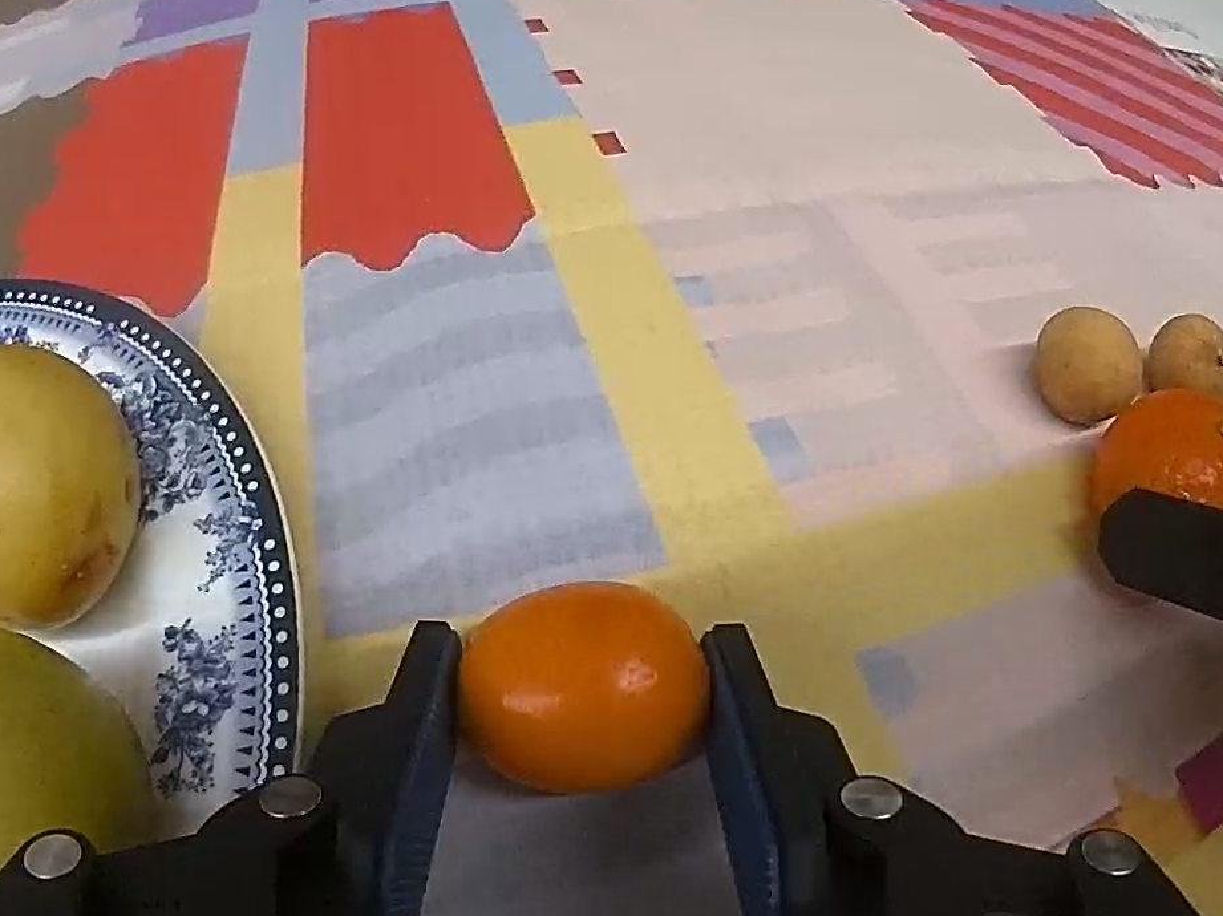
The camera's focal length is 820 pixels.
Q1. Bucketing x into two bins where bin 0 is the right half, which does the part of the blue-and-white plate at (193, 636) fall in, column 1 or column 0?
A1. column 1

Q2. Taking x to grow rightward, would the offset dx = x_object - x_centre for the blue-and-white plate at (193, 636) be positive or negative?
A2. negative

